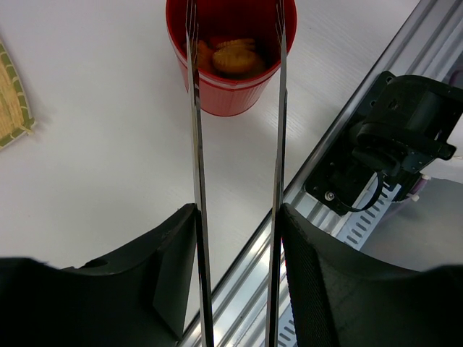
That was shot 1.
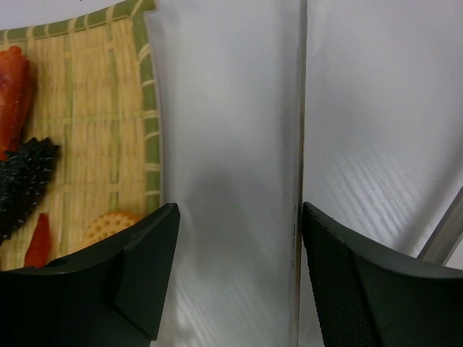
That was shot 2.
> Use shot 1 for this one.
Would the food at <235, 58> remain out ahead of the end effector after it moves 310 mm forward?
no
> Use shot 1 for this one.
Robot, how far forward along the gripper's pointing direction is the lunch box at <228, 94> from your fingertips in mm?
140
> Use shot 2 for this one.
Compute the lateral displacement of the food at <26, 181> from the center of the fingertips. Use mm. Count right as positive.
-123
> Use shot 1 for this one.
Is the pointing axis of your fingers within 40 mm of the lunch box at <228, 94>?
yes
